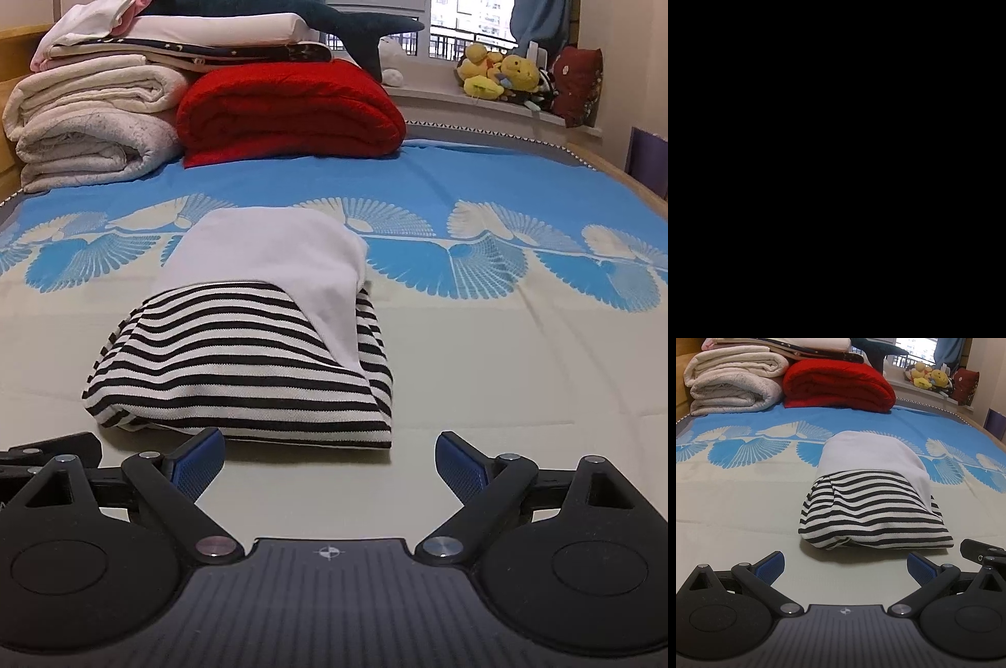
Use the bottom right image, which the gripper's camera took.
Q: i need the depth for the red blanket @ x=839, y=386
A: Estimated at 77.7 cm.
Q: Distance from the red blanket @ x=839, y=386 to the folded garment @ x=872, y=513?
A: Just about 76.5 cm.
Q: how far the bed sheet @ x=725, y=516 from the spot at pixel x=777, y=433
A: ~35.7 cm
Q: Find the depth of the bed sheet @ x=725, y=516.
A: I'd say 31.1 cm.
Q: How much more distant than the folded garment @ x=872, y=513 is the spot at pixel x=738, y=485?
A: I'd say 11.1 cm.
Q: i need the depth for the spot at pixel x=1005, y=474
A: Maybe 62.6 cm.
